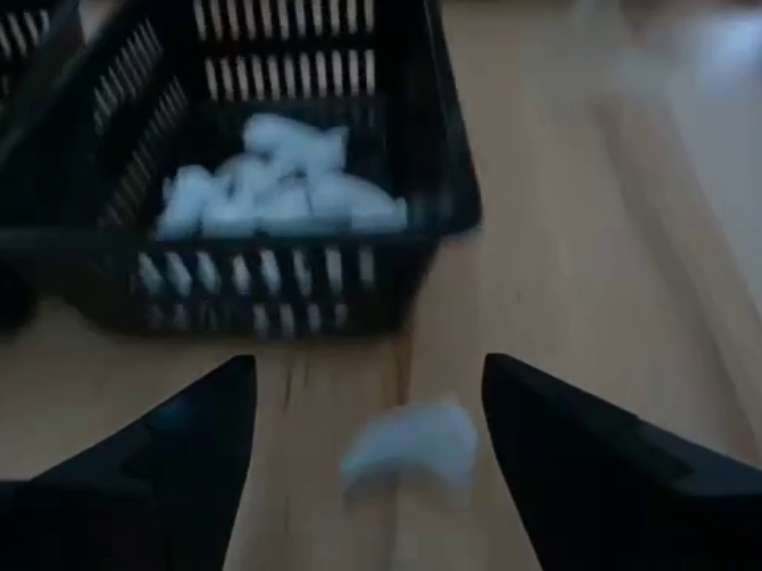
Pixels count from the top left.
Q: The gripper should point straight at the dark-piece basket at pixel [191, 64]. How far must it move in each in-plane direction?
[1] right: 6.6 cm / up: 6.7 cm
[2] left: 6.6 cm / down: 6.7 cm
[3] right: 6.6 cm / down: 6.7 cm
[4] left: 6.6 cm / up: 6.7 cm
A: [4] left: 6.6 cm / up: 6.7 cm
Q: what's the forward distance to the dark-piece basket at pixel [191, 64] from the fingertips along the gripper's axis
[1] 30.1 cm
[2] 14.9 cm
[3] 7.4 cm
[4] 3.6 cm
A: [2] 14.9 cm
